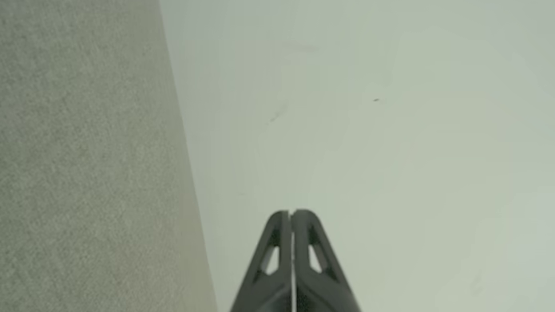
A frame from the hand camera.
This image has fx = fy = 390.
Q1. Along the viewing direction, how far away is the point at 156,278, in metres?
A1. approximately 0.287m

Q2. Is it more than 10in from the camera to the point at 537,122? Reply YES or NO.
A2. YES

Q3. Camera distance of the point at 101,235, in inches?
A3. approximately 8.5in

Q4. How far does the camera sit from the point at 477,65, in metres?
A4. approximately 0.534m

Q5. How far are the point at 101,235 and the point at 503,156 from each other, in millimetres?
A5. approximately 559mm

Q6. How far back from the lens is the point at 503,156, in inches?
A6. approximately 22.6in

